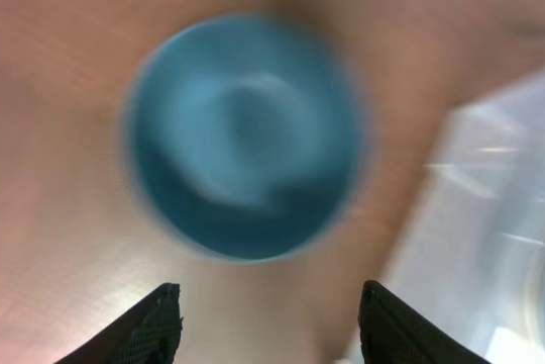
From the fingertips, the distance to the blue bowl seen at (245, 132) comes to 20.6 cm.
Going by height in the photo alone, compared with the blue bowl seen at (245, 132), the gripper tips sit lower.
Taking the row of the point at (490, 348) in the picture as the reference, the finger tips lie above it.
